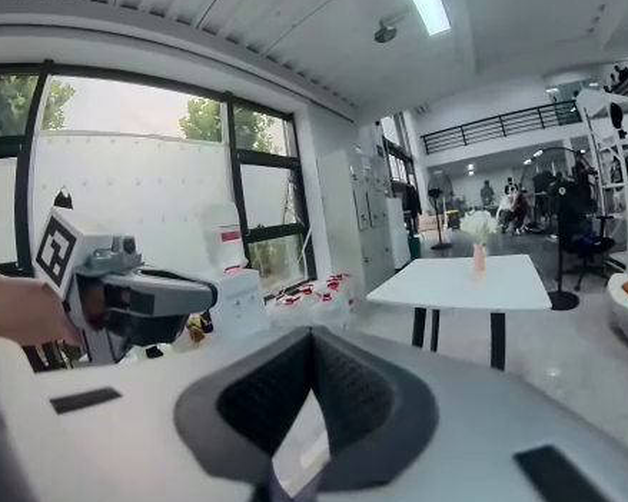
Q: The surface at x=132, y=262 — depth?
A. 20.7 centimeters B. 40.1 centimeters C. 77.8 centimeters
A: A.
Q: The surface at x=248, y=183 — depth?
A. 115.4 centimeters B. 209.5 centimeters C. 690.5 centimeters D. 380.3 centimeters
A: B.
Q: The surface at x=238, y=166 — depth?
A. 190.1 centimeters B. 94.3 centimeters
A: A.
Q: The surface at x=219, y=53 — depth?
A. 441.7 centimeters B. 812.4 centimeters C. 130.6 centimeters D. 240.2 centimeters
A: C.
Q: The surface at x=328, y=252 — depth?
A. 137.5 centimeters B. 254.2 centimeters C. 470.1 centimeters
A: B.
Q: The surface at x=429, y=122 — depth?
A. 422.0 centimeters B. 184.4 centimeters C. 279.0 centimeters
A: A.
